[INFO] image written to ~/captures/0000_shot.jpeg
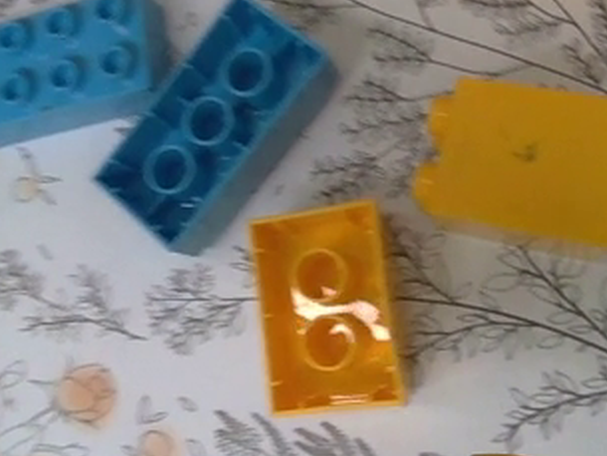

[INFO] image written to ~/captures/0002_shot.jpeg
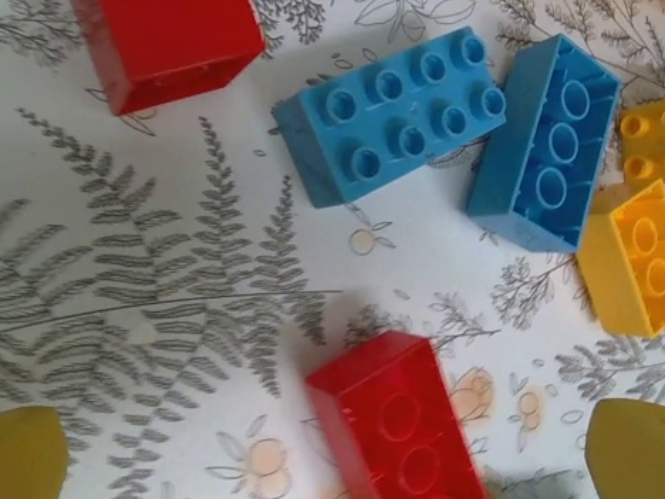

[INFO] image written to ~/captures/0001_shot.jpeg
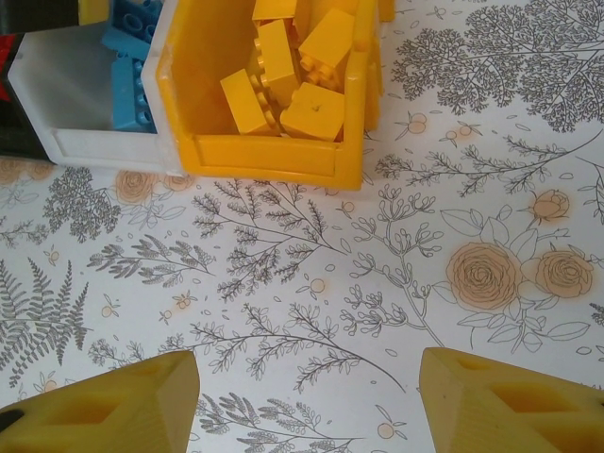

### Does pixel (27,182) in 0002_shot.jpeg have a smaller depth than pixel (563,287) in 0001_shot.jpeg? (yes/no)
Yes.

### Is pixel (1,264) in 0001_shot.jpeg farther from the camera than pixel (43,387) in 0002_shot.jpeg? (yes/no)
Yes.

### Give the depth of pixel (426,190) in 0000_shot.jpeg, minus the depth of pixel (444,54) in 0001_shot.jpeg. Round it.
-0.07 m.

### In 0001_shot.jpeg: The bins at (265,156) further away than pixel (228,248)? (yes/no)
No.

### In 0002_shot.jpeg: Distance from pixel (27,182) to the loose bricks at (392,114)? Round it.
0.09 m.

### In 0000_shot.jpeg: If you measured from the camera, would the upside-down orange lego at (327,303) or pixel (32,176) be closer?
The upside-down orange lego at (327,303).

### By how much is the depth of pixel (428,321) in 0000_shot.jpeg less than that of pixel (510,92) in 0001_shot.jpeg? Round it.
0.03 m.

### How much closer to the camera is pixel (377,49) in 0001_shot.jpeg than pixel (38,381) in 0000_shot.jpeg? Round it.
0.04 m.

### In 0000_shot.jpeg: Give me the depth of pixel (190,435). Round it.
0.21 m.

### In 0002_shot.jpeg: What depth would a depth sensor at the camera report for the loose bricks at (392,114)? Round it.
0.15 m.

